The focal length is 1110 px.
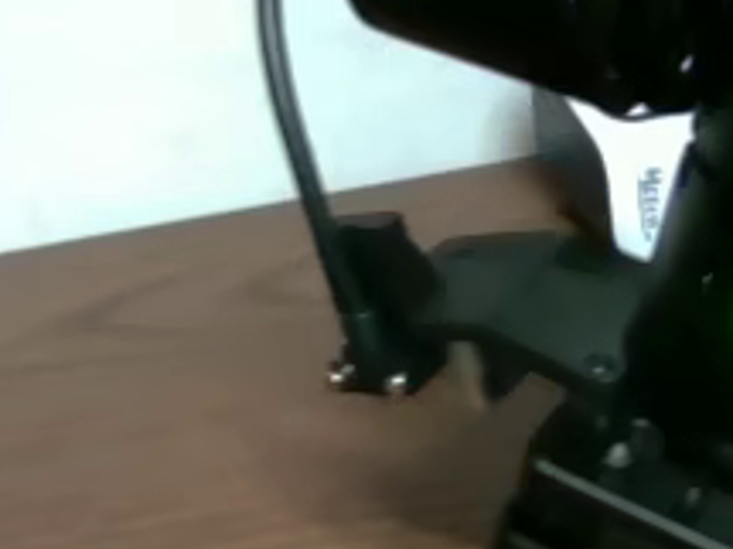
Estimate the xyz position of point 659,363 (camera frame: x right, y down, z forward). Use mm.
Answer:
(60, 18, 227)

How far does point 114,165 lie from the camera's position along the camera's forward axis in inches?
24.21

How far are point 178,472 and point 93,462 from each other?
0.039m

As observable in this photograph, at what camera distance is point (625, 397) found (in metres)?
0.235

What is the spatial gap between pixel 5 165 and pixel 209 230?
0.116 meters

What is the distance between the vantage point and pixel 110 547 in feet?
1.278

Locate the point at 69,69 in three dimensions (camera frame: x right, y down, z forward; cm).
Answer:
(-15.7, -10.7, 58.8)

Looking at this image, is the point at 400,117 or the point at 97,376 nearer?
the point at 97,376

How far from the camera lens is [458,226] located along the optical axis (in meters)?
0.586

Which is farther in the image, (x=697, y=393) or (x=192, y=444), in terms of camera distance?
(x=192, y=444)

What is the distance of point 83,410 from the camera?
472 mm

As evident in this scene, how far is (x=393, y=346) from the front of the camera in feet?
0.887

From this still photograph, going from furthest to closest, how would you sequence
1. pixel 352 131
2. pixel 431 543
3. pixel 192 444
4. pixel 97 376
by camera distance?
pixel 352 131
pixel 97 376
pixel 192 444
pixel 431 543

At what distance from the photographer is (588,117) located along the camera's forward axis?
1.689 ft

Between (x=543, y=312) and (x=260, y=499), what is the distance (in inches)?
7.19

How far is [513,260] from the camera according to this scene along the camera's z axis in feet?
0.901

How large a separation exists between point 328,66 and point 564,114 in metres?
0.142

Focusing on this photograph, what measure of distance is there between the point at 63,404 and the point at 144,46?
0.211m

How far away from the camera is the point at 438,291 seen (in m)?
0.266

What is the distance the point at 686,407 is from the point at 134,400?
30.0 centimetres

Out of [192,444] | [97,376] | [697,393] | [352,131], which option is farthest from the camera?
[352,131]

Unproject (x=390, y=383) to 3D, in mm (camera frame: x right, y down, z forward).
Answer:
(6, 27, 273)

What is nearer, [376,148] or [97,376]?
[97,376]
